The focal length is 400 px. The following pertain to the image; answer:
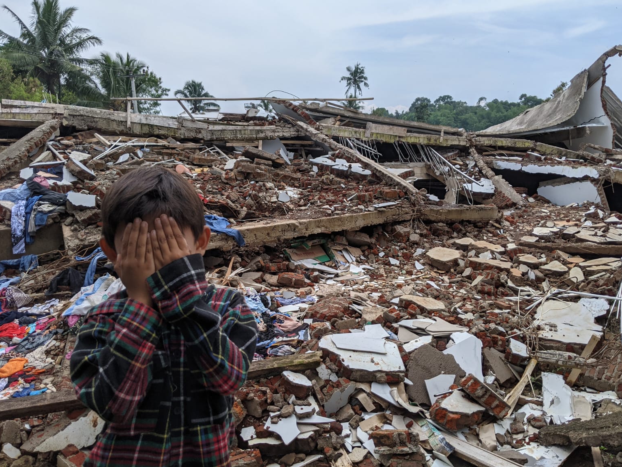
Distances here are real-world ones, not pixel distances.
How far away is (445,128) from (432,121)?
51.6 meters

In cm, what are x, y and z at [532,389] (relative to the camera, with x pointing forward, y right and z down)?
(341, 189, 133)

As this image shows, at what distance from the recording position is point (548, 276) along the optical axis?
5.34 metres

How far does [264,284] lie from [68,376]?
2259 mm

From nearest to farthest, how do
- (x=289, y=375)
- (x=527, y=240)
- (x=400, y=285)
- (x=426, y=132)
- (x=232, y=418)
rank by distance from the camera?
(x=232, y=418) < (x=289, y=375) < (x=400, y=285) < (x=527, y=240) < (x=426, y=132)

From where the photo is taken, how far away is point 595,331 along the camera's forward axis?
396 cm

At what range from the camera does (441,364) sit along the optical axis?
11.2 ft

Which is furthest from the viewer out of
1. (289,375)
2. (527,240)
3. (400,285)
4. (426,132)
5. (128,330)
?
(426,132)

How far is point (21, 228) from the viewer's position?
16.6ft

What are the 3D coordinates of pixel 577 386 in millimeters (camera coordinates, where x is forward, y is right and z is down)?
(3480, 2330, 1341)

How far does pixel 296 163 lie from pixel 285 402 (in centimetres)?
701

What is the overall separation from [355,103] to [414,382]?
23577mm

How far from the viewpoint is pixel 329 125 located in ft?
33.8

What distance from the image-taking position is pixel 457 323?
13.4ft

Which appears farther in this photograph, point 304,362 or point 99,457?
point 304,362

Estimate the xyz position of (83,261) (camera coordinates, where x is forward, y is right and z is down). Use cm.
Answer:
(466, -263, 32)

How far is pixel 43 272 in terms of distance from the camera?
15.7 feet

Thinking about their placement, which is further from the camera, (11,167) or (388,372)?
(11,167)

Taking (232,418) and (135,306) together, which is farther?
(232,418)

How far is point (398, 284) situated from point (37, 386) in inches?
154

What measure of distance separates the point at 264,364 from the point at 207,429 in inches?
73.8

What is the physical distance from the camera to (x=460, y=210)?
716cm

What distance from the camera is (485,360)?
141 inches
